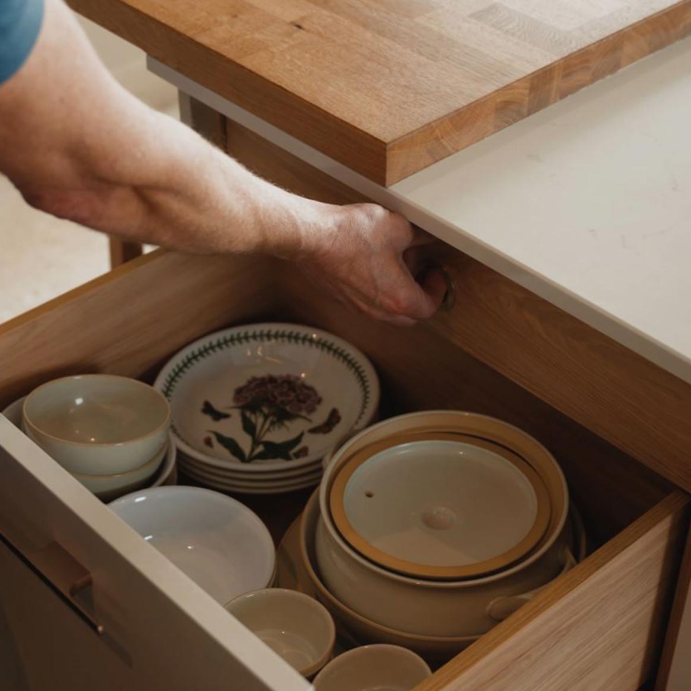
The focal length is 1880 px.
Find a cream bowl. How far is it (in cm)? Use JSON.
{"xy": [425, 594], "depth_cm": 163.9}
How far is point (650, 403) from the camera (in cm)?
152.7
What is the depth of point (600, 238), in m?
1.52
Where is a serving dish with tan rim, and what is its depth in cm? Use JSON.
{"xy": [354, 622], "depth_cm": 169.2}
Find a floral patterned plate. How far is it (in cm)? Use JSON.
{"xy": [266, 396], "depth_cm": 195.8}
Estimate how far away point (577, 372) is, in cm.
157.1
